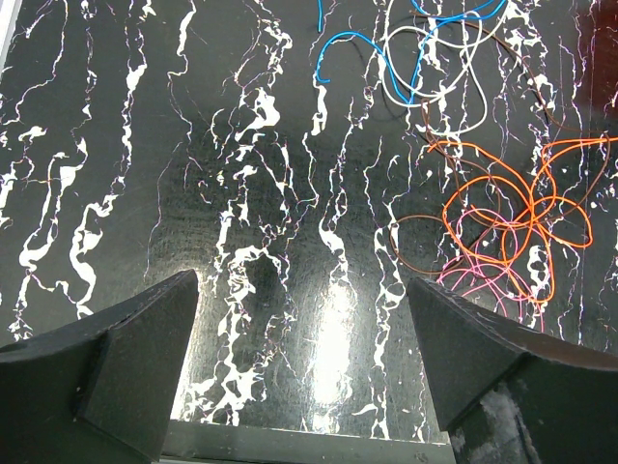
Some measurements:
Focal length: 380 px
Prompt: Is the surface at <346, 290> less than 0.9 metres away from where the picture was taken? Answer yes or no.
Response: yes

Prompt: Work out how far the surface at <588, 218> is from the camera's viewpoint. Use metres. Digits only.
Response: 0.398

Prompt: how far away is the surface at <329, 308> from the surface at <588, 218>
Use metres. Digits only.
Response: 0.297

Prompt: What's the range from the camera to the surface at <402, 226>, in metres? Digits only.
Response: 0.369

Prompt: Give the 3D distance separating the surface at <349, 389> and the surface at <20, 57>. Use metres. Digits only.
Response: 0.424

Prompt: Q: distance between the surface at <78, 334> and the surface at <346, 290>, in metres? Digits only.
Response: 0.287

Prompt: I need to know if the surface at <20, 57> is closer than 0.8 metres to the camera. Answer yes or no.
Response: yes

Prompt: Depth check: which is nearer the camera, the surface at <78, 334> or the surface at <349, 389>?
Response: surface at <78, 334>

